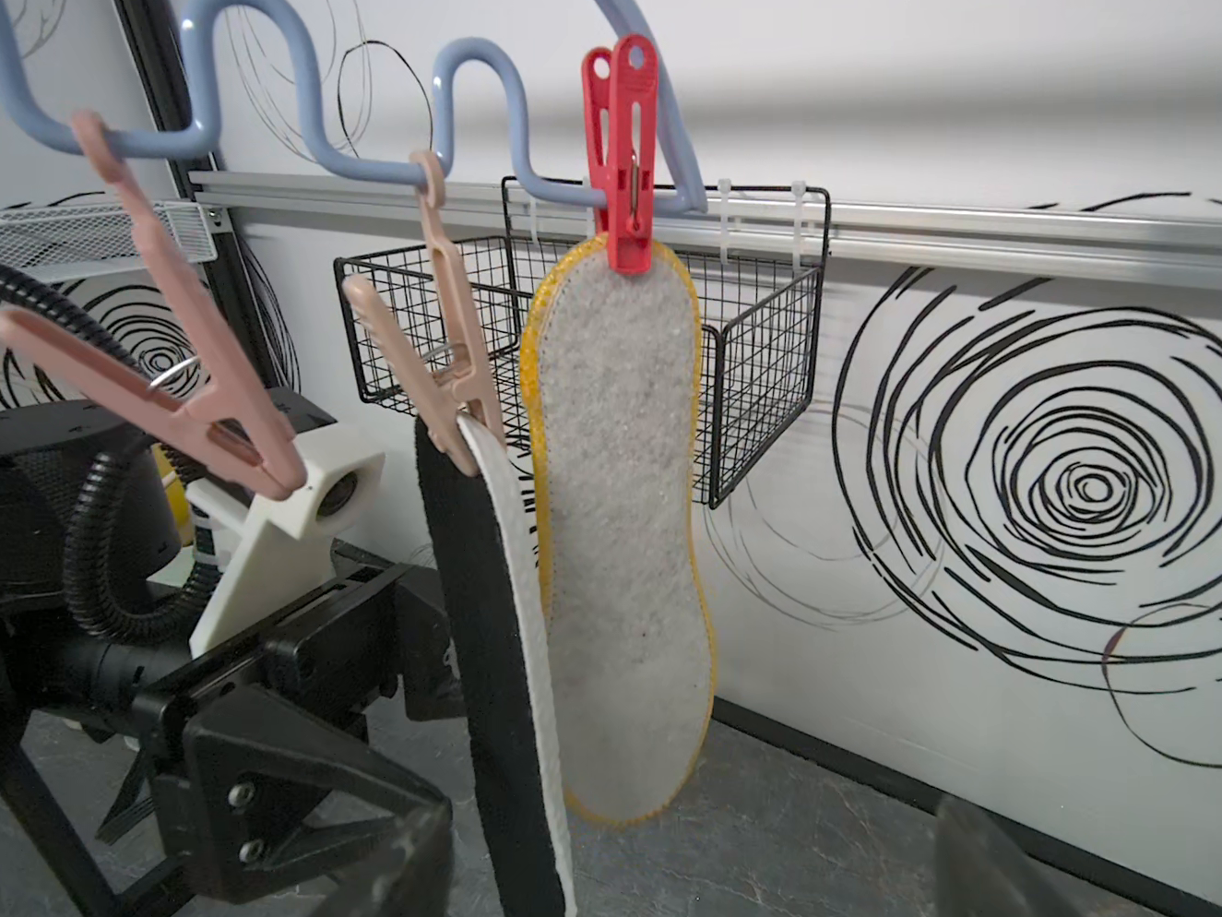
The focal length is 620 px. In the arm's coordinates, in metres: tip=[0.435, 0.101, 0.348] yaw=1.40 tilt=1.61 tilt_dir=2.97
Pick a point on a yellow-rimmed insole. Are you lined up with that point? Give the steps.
Yellow-rimmed insole: at (623, 542)
Going straight down, the gripper lands: below the image
Offset right in the image ≈ -0.025 m
Offset up in the image ≈ 0.105 m
Image right, in the arm's axes = (cos(yaw), sin(yaw)) = (cos(1.40), sin(1.40)) = (0.170, 0.985)
Image up, in the arm's axes = (-sin(yaw), cos(yaw)) = (-0.985, 0.170)
Move = offset right · image right + offset up · image up = -0.025 · (0.170, 0.985) + 0.105 · (-0.985, 0.170) = (-0.108, -0.007) m
Target = tip + move = (0.435, 0.101) + (-0.108, -0.007) = (0.327, 0.094) m
Distance to move = √((-0.108)² + (-0.007)²) = 0.108 m
Lined up (within 0.02 m)? 0.108 ≥ 0.02, so no
